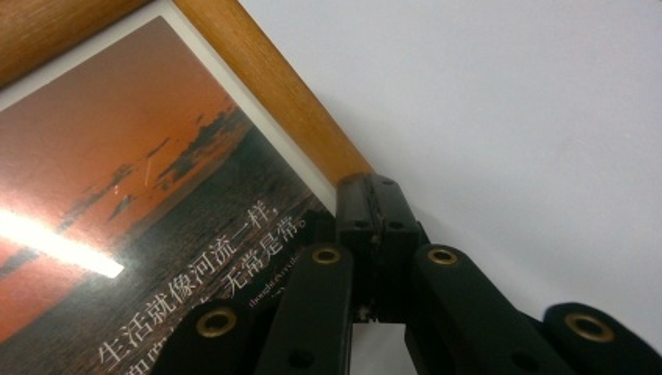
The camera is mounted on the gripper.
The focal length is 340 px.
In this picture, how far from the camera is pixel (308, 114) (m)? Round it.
0.10 meters
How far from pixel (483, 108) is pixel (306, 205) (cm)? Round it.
11 centimeters
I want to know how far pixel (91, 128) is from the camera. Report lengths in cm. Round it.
9 centimeters
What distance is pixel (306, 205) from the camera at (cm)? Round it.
10 centimeters
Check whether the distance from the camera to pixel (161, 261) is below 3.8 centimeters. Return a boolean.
false
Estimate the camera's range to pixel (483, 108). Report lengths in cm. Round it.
16 centimeters
